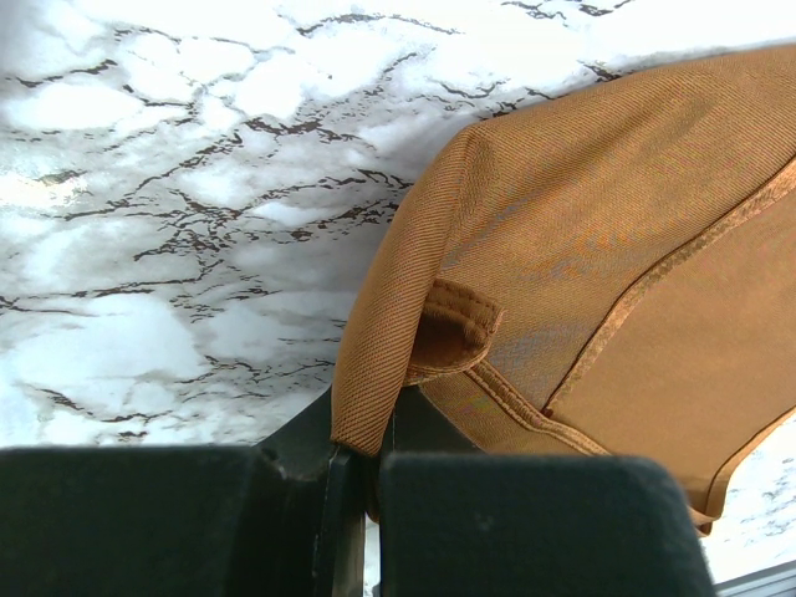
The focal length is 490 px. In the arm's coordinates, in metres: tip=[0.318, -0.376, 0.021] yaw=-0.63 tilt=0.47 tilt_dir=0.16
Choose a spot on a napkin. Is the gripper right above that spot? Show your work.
Napkin: pixel (597, 224)
Where the gripper would land: (376, 357)
Offset right in the picture ~ 0.071 m
Offset up in the picture ~ 0.036 m
Picture right, in the arm's axes = (cos(yaw), sin(yaw)) = (cos(-0.63), sin(-0.63)) = (0.808, -0.589)
Picture up, in the arm's axes = (-sin(yaw), cos(yaw)) = (0.589, 0.808)
Move = offset right * picture right + offset up * picture up = 0.071 * (0.808, -0.589) + 0.036 * (0.589, 0.808) = (0.079, -0.013) m
Goal = tip + move = (0.318, -0.376) + (0.079, -0.013) = (0.397, -0.389) m
Distance to move = sqrt(0.079**2 + (-0.013)**2) = 0.080 m
Lined up (within 0.02 m)? 0.080 >= 0.02, so no
